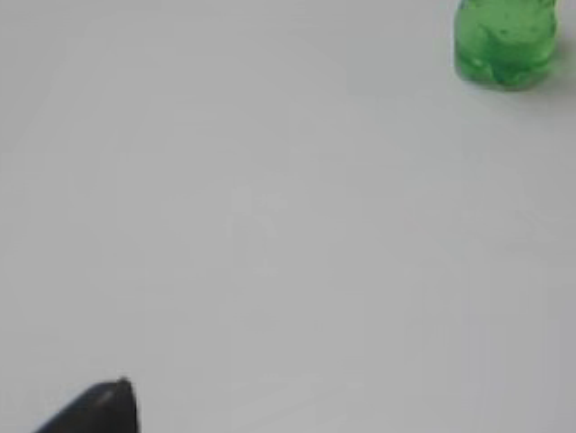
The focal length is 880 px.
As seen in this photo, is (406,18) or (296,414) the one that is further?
(406,18)

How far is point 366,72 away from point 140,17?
0.144 m

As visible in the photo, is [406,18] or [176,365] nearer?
[176,365]

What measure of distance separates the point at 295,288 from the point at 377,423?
7.5 centimetres

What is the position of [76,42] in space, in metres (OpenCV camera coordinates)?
(-0.121, -0.100, 0.519)

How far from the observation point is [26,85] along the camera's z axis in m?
0.494

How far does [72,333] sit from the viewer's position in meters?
0.379

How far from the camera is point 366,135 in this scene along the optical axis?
1.491 ft

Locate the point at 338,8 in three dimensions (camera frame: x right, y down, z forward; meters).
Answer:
(0.031, -0.126, 0.532)

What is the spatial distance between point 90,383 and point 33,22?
10.17 inches

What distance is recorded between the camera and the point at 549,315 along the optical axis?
37.2 centimetres

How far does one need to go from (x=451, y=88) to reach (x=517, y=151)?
5.9 centimetres

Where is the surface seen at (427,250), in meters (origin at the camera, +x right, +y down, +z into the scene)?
(0.064, 0.016, 0.400)

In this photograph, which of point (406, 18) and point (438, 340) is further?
point (406, 18)

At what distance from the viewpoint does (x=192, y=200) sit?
429 mm

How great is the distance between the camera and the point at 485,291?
382 mm

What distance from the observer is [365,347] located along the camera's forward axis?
1.201 feet

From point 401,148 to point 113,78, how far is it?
166mm

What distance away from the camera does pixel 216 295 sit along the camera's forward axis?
38.9 centimetres

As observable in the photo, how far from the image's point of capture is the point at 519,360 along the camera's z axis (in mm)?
358

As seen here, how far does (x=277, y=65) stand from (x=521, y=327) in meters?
0.212
